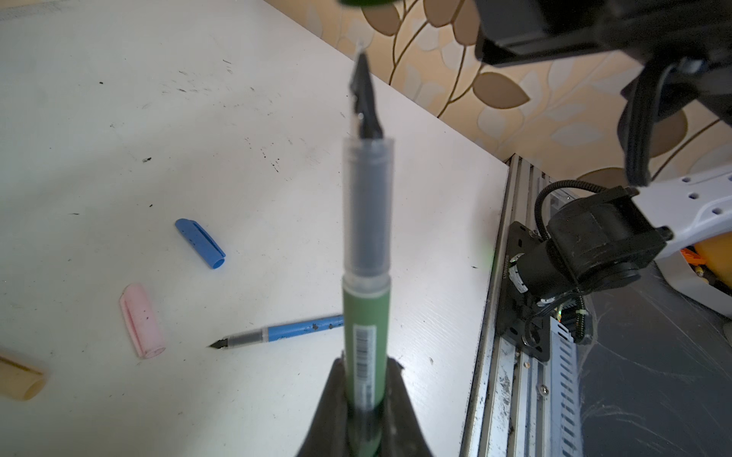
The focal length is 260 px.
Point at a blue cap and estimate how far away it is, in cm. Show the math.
Location: (200, 243)
Edge pixels: (181, 218), (221, 265)
Size in pixels = √((221 - 181)² + (265 - 218)²) = 62 px
Real size ≈ 6.1 cm
Distance from the camera = focal length · real size / size in pixels = 260 · 6.1 / 62 = 25.6 cm
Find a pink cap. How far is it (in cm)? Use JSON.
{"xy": [141, 320], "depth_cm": 20.0}
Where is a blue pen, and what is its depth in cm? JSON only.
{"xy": [285, 334], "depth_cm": 23.0}
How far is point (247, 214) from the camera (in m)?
0.285
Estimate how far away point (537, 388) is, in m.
0.289
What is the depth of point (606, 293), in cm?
41.8
